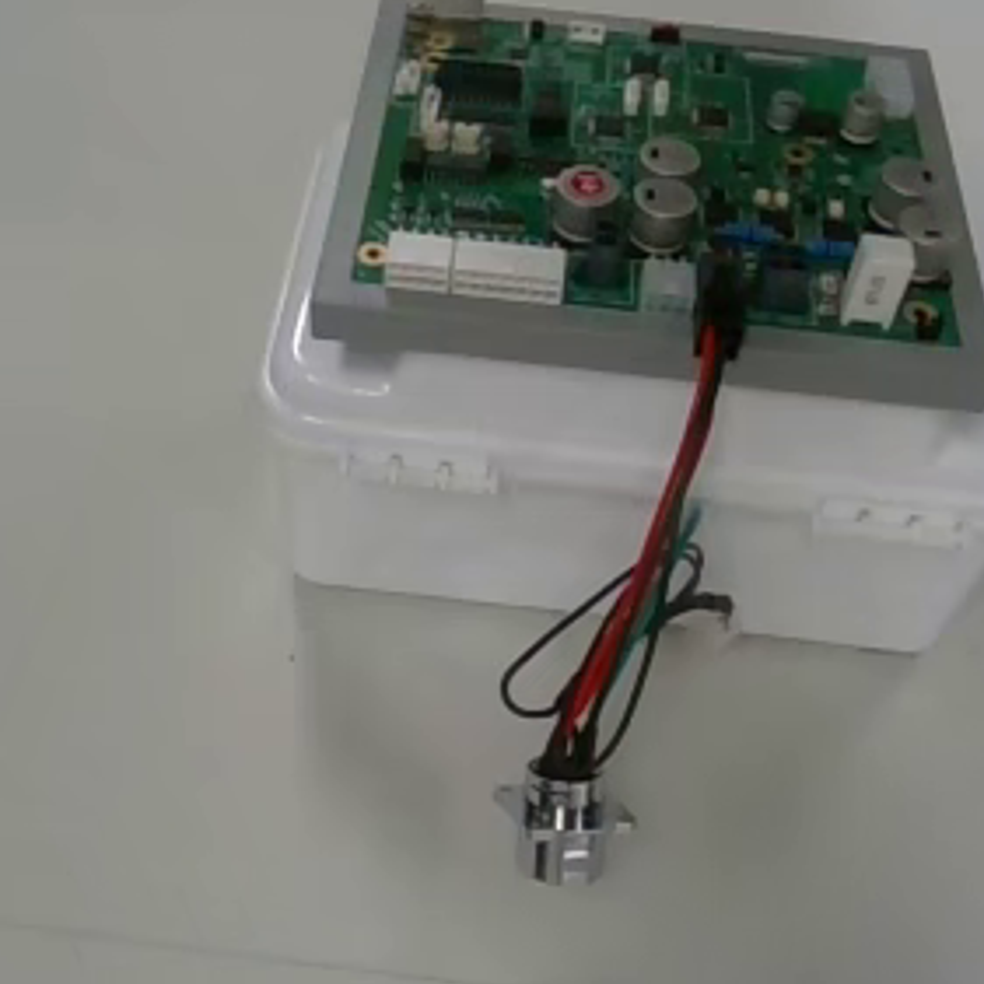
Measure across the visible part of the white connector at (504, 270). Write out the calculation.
Real size ~ 3.1 cm
Opposite edges: (454, 266), (566, 276)
Apparent size = sqrt((566 - 454)**2 + (276 - 266)**2) = 112 px
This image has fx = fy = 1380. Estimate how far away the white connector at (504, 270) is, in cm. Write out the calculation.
Depth = focal length * real size / apparent size = 1380 * 3.1 / 112 = 38.2 cm
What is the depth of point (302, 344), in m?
0.425
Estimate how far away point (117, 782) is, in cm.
44.3
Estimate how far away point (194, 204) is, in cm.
62.1
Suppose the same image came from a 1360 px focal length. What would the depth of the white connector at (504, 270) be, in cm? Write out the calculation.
Depth = focal length * real size / apparent size = 1360 * 3.1 / 112 = 37.6 cm
